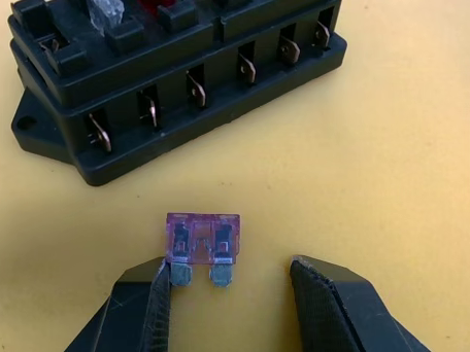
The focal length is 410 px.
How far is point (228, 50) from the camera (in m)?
0.110
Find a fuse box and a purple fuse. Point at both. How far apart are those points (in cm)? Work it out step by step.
Fuse box: at (173, 84), depth ≈ 10.9 cm
Purple fuse: at (203, 240), depth ≈ 10.4 cm
Offset in the image plane ≈ 4.2 cm
Depth offset = 10.9 - 10.4 = 0.5 cm
Total distance = sqrt(offset in the image plane^2 + depth offset^2) = sqrt(4.2^2 + 0.5^2) = 4.2 cm
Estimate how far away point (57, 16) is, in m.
0.106
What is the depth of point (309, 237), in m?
0.108
